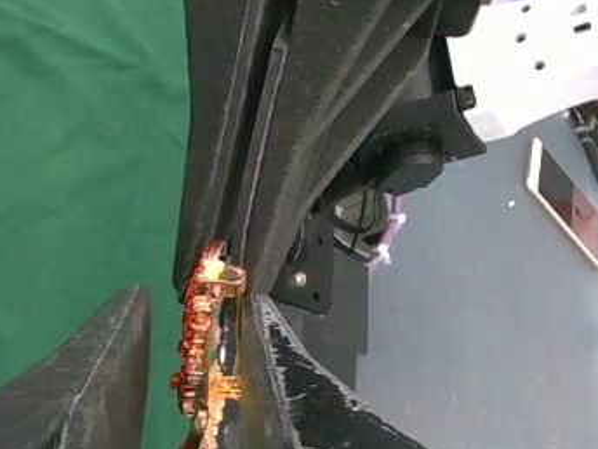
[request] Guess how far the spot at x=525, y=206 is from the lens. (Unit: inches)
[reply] About 30.3 in
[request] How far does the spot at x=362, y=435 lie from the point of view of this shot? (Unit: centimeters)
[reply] About 8.1 cm
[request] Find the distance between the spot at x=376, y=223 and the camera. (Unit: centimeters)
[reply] About 57.1 cm
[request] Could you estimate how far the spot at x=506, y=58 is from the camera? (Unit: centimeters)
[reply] About 40.5 cm
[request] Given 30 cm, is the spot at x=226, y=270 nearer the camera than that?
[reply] Yes
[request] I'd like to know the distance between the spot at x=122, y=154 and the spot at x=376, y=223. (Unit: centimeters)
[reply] About 21.9 cm
